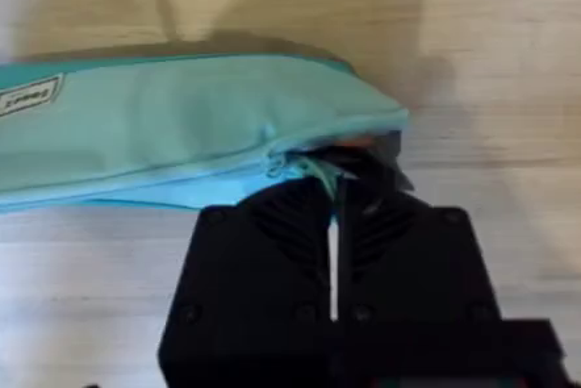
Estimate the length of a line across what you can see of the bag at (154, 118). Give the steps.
Real size ≈ 8.1 cm
Opposite edges: (152, 58), (157, 205)
Size in pixels = √((157 - 152)² + (205 - 58)²) = 147 px
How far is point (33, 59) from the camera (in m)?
0.262
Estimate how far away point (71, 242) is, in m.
0.310
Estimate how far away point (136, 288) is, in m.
0.327
